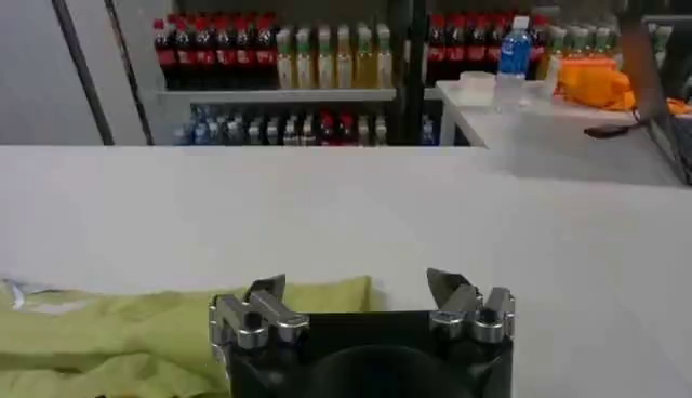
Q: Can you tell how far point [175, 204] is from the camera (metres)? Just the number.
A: 0.493
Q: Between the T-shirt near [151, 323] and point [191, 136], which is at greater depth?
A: point [191, 136]
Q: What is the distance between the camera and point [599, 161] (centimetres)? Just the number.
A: 60.9
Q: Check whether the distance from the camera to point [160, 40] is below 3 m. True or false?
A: True
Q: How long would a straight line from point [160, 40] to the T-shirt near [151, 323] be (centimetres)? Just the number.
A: 126.5
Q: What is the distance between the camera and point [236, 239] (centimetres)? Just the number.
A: 42.3
